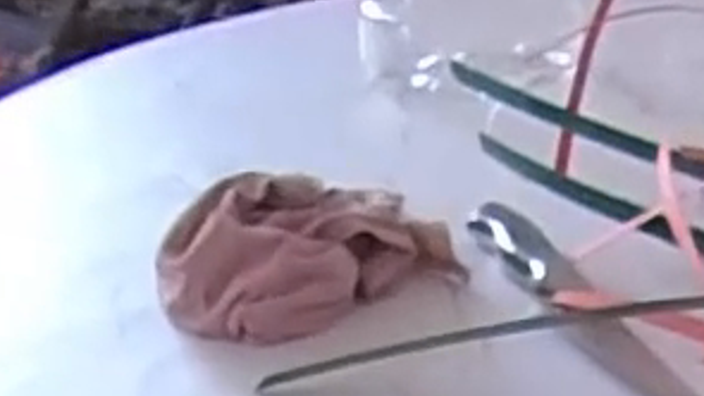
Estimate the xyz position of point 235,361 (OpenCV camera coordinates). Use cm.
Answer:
(-5.5, 7.7, 65.9)

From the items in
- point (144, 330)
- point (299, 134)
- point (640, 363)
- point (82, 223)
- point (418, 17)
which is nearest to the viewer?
point (640, 363)

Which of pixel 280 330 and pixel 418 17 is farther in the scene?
pixel 418 17

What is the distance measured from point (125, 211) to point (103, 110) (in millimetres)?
216

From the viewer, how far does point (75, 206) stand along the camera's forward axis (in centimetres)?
85.2

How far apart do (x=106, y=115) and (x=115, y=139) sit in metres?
0.056

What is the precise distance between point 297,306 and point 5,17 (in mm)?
1943

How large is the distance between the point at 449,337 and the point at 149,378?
145 mm

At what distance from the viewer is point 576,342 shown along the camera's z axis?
0.650 m

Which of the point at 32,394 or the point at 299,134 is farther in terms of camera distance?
the point at 299,134

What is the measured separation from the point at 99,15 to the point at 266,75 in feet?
4.033

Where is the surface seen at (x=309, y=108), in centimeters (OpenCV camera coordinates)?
(-3.2, -6.6, 104.4)

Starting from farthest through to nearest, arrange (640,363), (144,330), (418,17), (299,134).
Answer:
(418,17) → (299,134) → (144,330) → (640,363)

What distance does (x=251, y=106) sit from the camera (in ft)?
3.456

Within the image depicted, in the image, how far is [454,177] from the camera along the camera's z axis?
0.902m

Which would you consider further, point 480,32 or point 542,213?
point 480,32

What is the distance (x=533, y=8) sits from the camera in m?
1.094

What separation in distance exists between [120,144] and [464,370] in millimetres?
413

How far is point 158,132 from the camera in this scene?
100.2 centimetres

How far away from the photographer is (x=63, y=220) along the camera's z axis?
828 millimetres

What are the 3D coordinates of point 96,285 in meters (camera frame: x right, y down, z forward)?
(-0.135, 0.046, 0.736)

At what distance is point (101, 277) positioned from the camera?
2.438 ft

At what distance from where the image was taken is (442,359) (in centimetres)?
65.6
